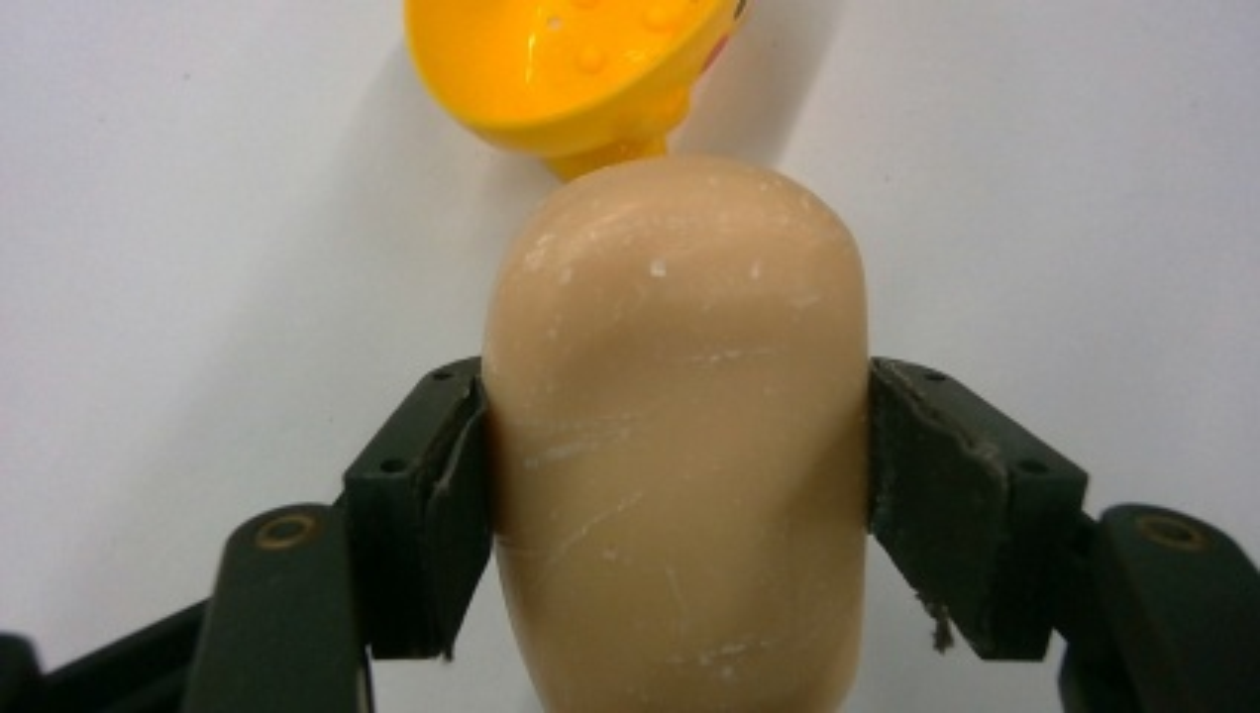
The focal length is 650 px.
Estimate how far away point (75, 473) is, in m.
0.173
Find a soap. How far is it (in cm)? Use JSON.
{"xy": [676, 349], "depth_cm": 7.9}
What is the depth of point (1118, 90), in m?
0.187
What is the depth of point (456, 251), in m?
0.185
